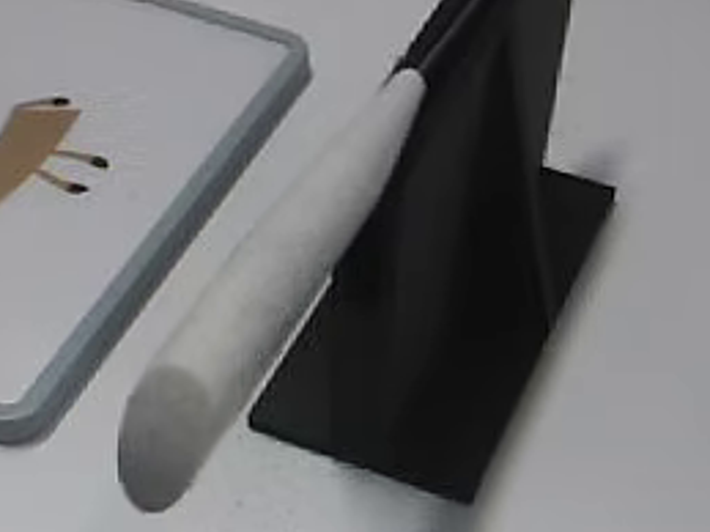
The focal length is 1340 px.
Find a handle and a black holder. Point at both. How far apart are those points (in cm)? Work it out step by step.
Handle: pixel (198, 385), depth ≈ 26.3 cm
Black holder: pixel (404, 371), depth ≈ 40.5 cm
Difference in the image plane ≈ 4.0 cm
Depth difference = 40.5 - 26.3 = 14.2 cm
Distance = √(difference in the image plane² + depth difference²) = √(4.0² + 14.2²) = 14.8 cm
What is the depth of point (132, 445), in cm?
26.5
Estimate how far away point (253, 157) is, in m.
0.517
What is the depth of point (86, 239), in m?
0.475
